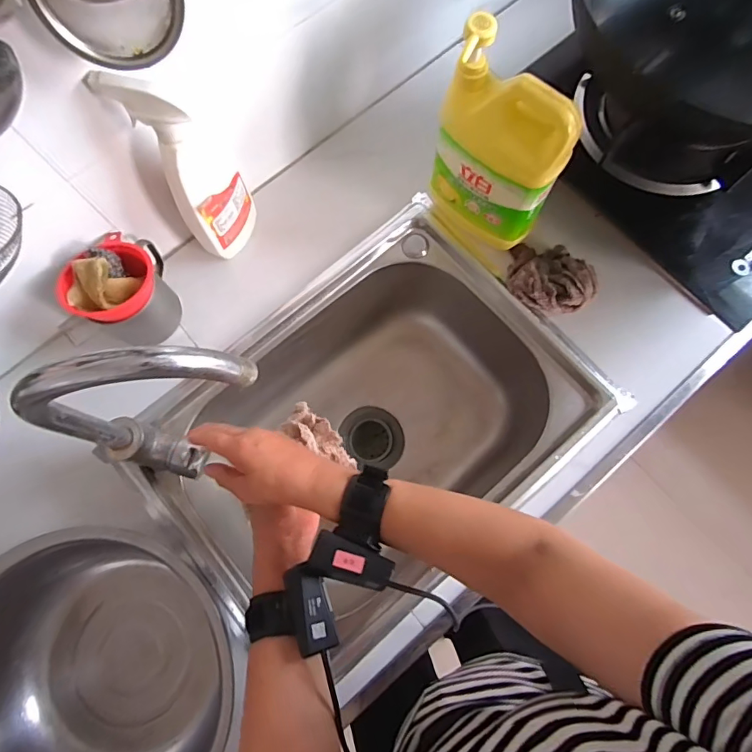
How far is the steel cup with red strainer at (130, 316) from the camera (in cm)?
57.0
